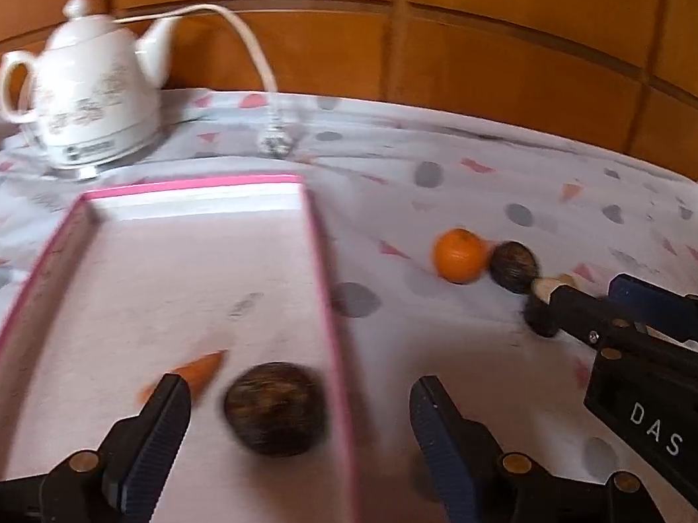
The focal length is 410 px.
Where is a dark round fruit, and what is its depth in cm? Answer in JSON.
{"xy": [274, 406], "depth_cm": 16.5}
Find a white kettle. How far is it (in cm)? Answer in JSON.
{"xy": [98, 78], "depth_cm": 33.5}
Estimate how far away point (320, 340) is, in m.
0.226
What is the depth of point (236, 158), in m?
0.356
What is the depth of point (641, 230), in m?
0.337
